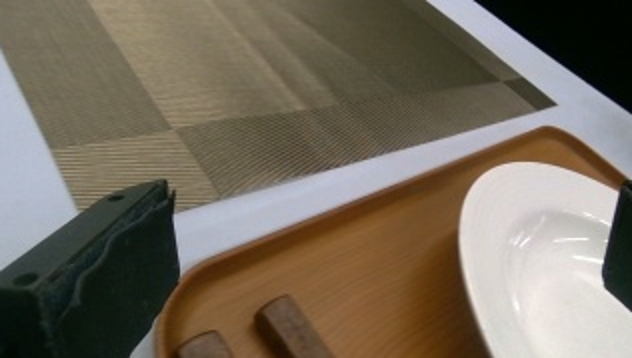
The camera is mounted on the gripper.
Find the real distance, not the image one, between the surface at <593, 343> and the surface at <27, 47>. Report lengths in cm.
About 33.1 centimetres.

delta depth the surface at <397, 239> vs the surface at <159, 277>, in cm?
About 13.6 centimetres.

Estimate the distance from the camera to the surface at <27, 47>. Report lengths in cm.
About 23.9 centimetres.

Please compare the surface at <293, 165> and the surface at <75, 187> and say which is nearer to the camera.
The surface at <75, 187>.

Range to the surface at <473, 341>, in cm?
About 19.3 centimetres.

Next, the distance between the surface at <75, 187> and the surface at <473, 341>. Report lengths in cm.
About 18.7 centimetres.

